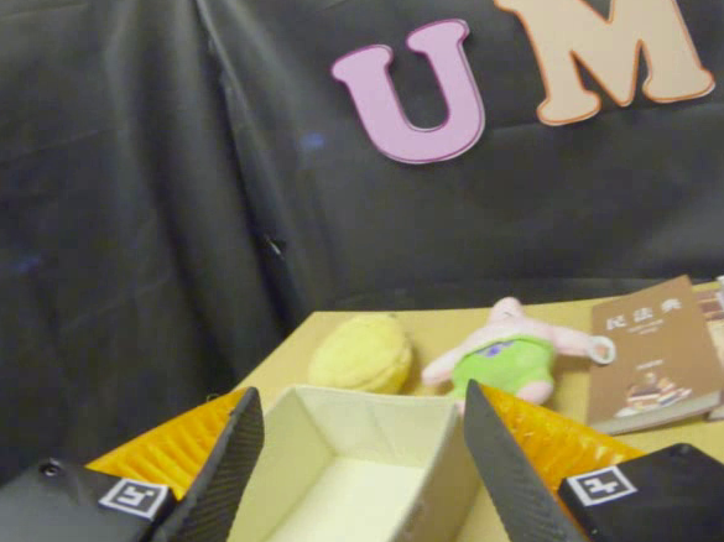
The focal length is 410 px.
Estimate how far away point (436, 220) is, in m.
0.882
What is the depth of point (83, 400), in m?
0.589
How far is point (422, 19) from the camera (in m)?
0.708
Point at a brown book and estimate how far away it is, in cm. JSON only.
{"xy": [656, 353], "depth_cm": 38.7}
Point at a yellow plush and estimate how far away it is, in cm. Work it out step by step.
Position in the image: (363, 353)
Edge pixels: (317, 347), (415, 356)
Size in the image = √((415 - 317)² + (356 - 347)²) = 98 px
Physical size ≈ 14.4 cm
Distance from the camera = focal length × physical size / size in the image = 410 × 14.4 / 98 = 60.2 cm
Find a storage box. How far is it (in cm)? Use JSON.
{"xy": [343, 505], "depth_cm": 36.3}
